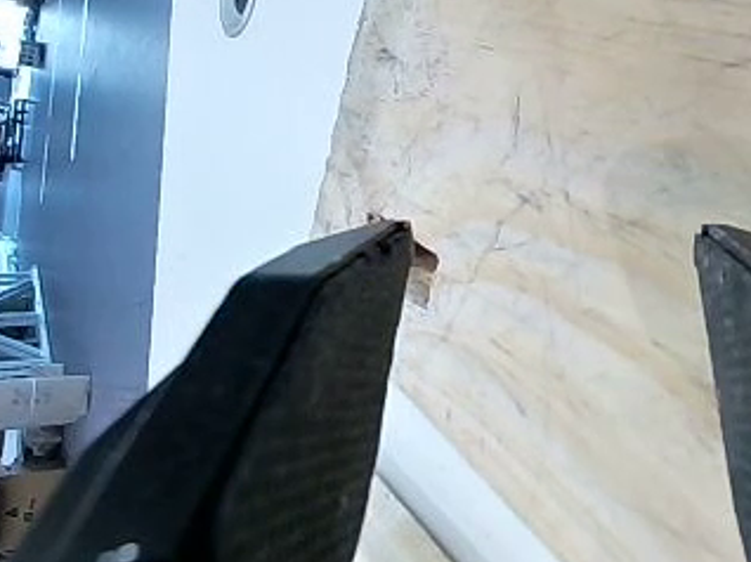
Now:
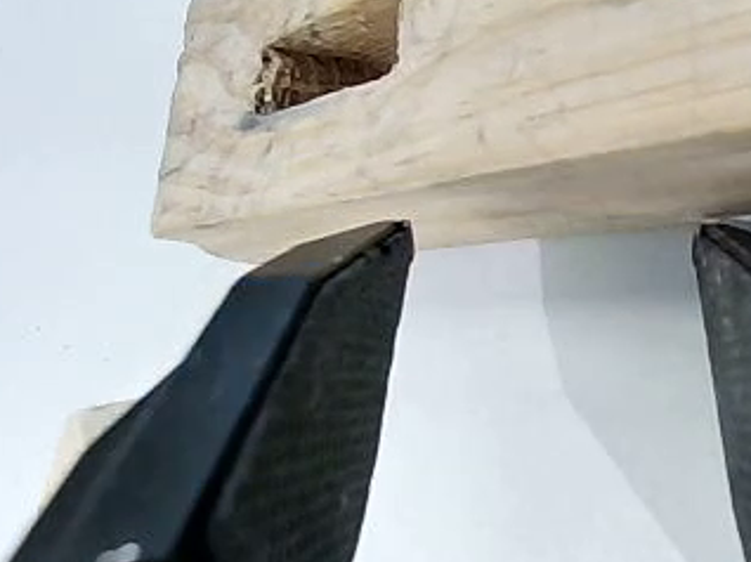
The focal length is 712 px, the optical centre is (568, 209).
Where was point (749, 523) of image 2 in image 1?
on the gripper
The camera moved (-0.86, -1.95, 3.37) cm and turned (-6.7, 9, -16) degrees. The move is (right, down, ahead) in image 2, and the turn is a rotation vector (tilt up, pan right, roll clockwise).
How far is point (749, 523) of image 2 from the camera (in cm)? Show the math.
In image 1: it moves with the camera, so can't triangulate
Estimated depth ~ 7.8 cm
